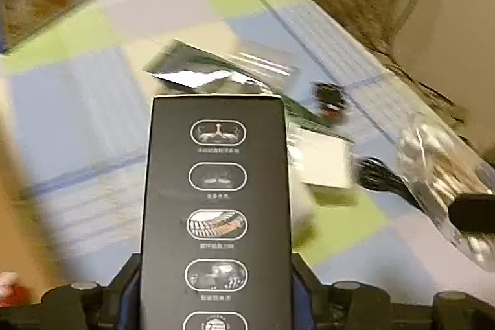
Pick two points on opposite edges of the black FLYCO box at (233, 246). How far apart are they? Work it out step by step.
Real span: about 3.9 cm
Opposite edges: (142, 246), (290, 246)
Span in the image = 290 - 142 = 148 px
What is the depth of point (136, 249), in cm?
40.6
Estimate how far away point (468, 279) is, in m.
0.405
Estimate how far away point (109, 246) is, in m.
0.404
